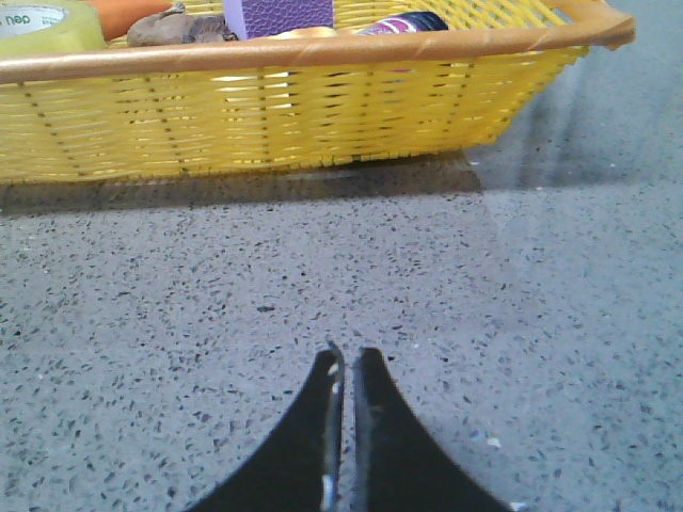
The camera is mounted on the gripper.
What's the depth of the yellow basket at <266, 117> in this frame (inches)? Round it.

About 9 inches.

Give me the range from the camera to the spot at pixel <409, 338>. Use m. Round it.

It's about 0.18 metres away.

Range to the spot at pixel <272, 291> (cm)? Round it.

About 20 centimetres.

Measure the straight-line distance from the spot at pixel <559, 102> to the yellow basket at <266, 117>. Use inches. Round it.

Best guess: 8 inches.

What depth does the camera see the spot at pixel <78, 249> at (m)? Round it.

Roughly 0.22 metres from the viewpoint.

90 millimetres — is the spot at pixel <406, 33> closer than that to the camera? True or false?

false

